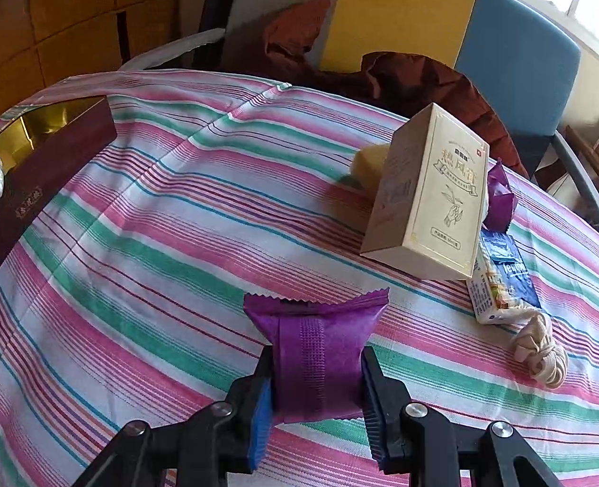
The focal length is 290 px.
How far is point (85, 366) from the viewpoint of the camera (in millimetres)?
119

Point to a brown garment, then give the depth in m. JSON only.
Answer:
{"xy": [414, 78], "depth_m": 0.438}

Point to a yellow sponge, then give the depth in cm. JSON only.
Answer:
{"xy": [369, 161], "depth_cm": 20.8}

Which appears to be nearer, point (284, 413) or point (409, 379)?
point (284, 413)

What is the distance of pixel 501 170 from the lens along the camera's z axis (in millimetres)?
211

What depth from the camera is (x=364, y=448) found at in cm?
11.4

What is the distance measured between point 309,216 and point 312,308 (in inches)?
4.30

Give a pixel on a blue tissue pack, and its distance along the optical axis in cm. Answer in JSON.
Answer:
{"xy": [504, 277], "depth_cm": 16.3}

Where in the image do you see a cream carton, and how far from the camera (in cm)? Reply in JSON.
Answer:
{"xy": [428, 197], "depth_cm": 13.7}

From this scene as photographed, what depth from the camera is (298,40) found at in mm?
658

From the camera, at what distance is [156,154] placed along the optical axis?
0.791ft

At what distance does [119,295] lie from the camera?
0.493 feet

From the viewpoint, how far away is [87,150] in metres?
0.233

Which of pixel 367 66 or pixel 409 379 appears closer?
pixel 409 379

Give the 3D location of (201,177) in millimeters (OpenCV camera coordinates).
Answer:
(-79, -54, 224)

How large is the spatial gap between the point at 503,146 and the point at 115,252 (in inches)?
21.98

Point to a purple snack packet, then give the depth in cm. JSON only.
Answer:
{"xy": [317, 349], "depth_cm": 9.5}

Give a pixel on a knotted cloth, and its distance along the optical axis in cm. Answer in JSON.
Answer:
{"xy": [539, 352], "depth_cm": 13.5}

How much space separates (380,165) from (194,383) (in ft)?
0.617

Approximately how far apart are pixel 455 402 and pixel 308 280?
11.6 cm

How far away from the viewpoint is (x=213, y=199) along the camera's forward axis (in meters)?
0.208

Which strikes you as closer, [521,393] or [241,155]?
[521,393]

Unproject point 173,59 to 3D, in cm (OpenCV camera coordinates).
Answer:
(-38.2, -56.4, 69.3)
